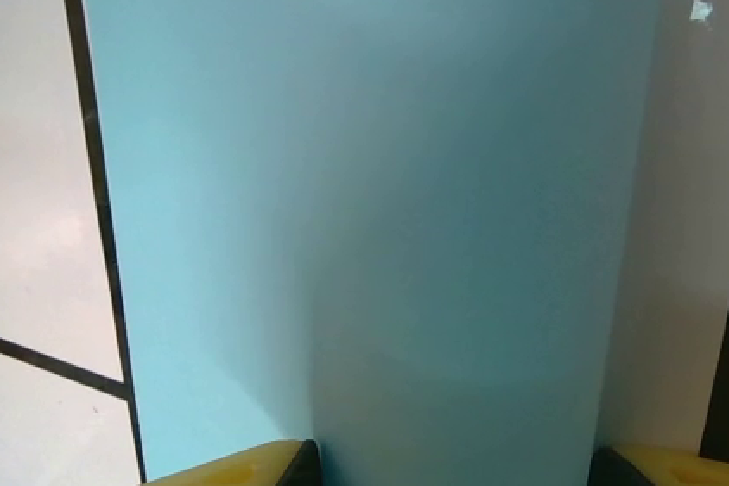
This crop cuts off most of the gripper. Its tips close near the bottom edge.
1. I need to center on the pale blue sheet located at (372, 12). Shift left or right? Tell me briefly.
My answer: left.
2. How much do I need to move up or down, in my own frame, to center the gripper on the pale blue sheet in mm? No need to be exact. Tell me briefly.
59 millimeters up.
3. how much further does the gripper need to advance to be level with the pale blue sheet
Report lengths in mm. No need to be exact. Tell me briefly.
Approximately 11 millimeters.
